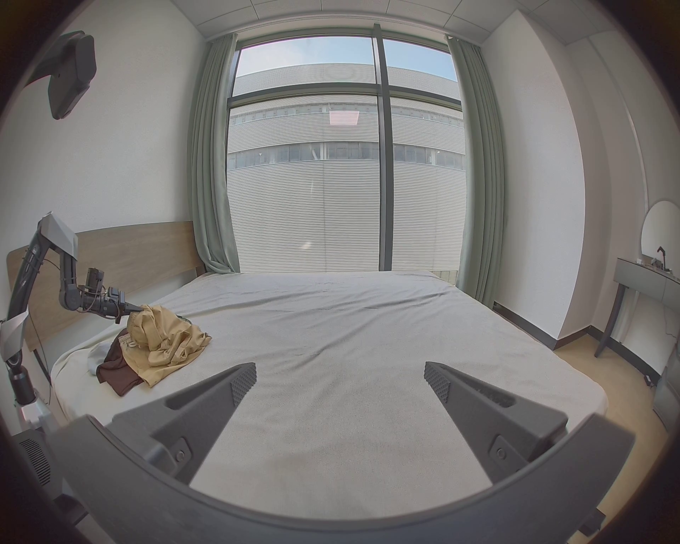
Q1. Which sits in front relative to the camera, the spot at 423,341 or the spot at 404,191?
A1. The spot at 423,341.

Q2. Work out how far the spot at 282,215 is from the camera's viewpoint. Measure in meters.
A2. Around 1.49 m.

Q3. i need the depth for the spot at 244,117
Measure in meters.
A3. Around 1.25 m.

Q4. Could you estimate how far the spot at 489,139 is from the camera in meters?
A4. Around 1.08 m.

